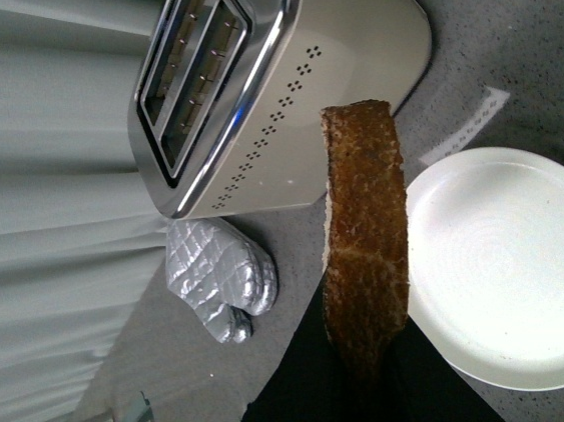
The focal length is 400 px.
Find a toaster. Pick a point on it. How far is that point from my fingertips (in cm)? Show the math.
Where the fingertips would meet: at (335, 276), depth ≈ 10.0 cm
Toaster: at (275, 32), depth ≈ 23.8 cm
Forward = object depth − fingertip depth = 23.8 − 10.0 = 13.8 cm
Right of the fingertips ≈ -2.5 cm
Down from the fingertips ≈ -11.5 cm
Distance = √(forward² + right² + down²) = √(13.8² + (-2.5)² + (-11.5)²) = 18.1 cm
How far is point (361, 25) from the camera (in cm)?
27.5
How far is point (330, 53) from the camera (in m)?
0.269
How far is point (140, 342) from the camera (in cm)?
89.0
